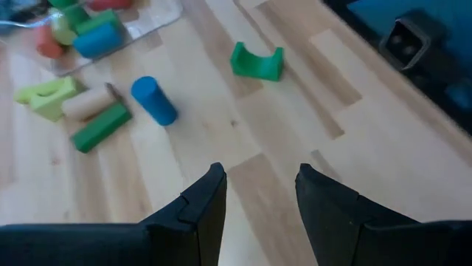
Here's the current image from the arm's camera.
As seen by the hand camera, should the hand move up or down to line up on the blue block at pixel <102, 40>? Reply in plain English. Move the hand up.
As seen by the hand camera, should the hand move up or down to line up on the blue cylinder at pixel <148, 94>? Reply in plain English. Move the hand up.
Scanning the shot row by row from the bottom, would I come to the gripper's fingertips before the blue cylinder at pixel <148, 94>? Yes.
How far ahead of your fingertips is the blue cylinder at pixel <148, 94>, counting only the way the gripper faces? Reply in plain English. 14.4 centimetres ahead.
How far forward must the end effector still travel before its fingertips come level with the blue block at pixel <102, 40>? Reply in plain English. Roughly 27.9 centimetres.
